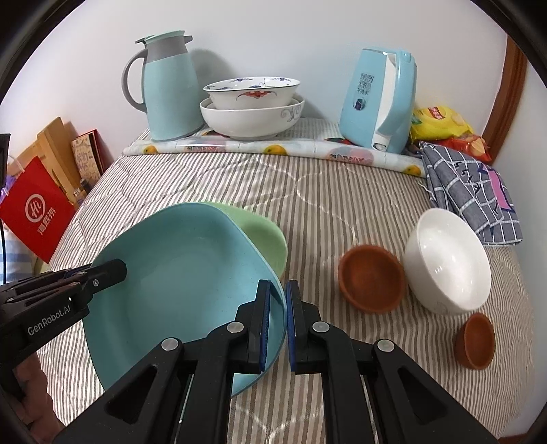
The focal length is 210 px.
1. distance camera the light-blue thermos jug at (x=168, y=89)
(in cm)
28.9 cm or so.
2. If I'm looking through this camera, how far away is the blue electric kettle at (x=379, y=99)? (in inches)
10.6 in from the camera.
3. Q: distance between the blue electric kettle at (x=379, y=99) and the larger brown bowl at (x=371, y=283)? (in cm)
About 29.4 cm, straight-line.
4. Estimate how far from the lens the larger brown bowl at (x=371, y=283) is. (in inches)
The camera is 7.6 in from the larger brown bowl at (x=371, y=283).
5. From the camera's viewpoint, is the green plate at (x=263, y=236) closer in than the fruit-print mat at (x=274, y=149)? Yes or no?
Yes
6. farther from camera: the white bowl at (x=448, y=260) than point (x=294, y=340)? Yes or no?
Yes
